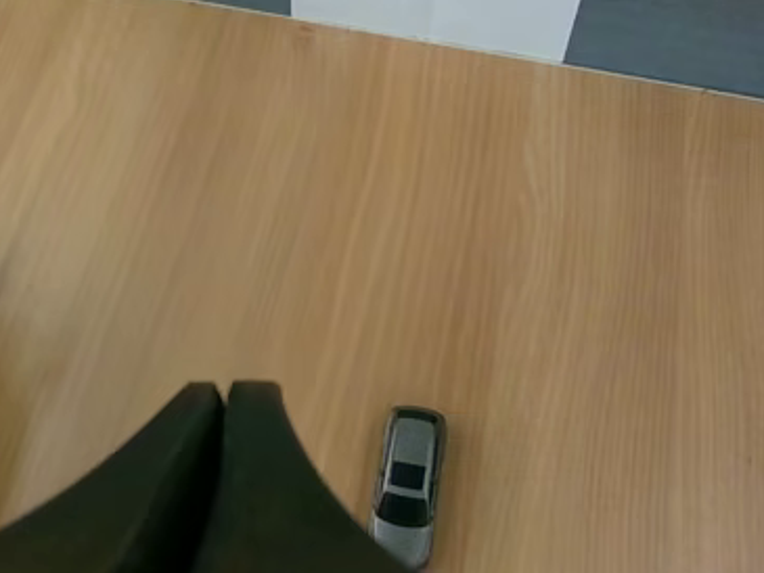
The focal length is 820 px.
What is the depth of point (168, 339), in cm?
38.4
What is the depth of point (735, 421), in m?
0.361
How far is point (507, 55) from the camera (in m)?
0.454
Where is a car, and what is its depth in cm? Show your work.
Pixel: (402, 523)
Endpoints: (376, 482), (437, 490)
Size in pixels = √((437 - 376)² + (490 - 482)²) = 62 px
Physical size ≈ 2.5 cm
Depth = focal length · physical size / size in pixels = 820 · 2.5 / 62 = 33.1 cm
